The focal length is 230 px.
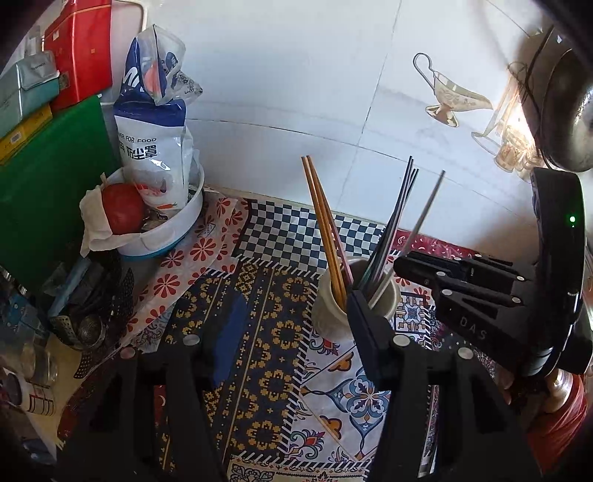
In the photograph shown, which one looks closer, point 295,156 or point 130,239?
point 130,239

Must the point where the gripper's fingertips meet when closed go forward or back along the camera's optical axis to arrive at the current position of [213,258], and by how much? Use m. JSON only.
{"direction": "forward", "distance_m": 0.162}

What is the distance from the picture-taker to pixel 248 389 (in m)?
0.23

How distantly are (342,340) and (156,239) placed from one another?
273 millimetres

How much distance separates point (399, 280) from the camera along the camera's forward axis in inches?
14.60

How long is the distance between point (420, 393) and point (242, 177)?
37.3cm

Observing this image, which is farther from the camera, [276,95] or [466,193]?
[466,193]

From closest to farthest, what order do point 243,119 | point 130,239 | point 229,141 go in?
point 130,239 < point 243,119 < point 229,141

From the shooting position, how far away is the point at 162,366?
0.207 ft

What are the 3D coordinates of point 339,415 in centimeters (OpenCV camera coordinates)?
(5.4, 22.5, 22.3)

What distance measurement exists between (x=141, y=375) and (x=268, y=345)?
23.5 centimetres

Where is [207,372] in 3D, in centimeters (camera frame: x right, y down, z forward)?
(-3.2, 4.7, 6.6)

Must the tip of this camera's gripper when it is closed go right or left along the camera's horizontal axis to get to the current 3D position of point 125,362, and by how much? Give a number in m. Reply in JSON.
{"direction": "left", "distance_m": 0.064}

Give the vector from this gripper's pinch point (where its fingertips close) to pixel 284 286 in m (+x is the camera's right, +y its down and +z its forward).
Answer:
(-0.018, 0.036, 0.204)

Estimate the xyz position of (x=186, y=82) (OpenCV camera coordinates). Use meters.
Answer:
(-0.131, -0.187, 0.200)

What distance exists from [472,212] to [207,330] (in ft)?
1.44

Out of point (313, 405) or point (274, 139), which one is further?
point (274, 139)

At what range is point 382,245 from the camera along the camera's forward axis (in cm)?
25.2

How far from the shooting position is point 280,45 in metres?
0.20

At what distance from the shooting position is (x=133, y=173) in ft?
0.71

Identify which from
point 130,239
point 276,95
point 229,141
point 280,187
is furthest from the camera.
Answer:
point 280,187

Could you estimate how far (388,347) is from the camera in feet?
0.25

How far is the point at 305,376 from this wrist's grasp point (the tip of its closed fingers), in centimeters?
19.0

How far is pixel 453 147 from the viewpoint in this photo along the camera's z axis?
25.2 cm

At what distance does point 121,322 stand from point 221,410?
16.6cm

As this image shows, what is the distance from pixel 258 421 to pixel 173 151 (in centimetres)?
33.3

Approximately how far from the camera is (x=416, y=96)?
0.22m
